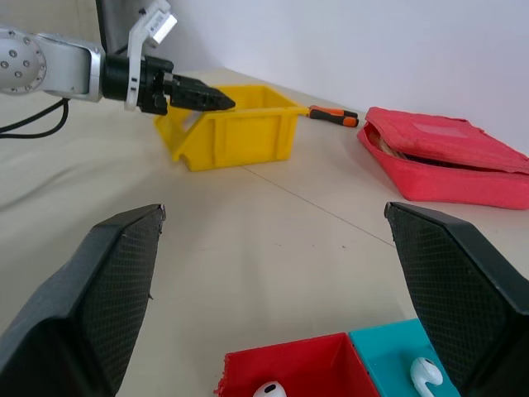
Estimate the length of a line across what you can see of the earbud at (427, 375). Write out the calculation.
Actual size ≈ 1.8 cm
Edge pixels: (413, 383), (439, 370)
Size in pixels = √((439 − 413)² + (383 − 370)²) = 29 px
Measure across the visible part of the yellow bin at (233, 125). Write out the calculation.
Actual size ≈ 18.6 cm
Edge pixels: (160, 135), (297, 117)
Size in pixels = √((297 − 160)² + (135 − 117)²) = 138 px
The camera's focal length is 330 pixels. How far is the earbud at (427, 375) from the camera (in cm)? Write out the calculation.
Distance = focal length × actual size / size in pixels = 330 × 1.8 / 29 = 20.5 cm
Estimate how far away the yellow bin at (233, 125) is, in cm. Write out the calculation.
Distance = focal length × actual size / size in pixels = 330 × 18.6 / 138 = 44.5 cm
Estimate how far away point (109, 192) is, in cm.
36.3
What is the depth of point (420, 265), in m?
0.082
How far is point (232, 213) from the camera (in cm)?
35.6
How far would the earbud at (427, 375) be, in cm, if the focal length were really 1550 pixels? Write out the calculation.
Distance = focal length × actual size / size in pixels = 1550 × 1.8 / 29 = 96.2 cm
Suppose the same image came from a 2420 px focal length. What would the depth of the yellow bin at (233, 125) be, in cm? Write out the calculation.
Distance = focal length × actual size / size in pixels = 2420 × 18.6 / 138 = 326.2 cm
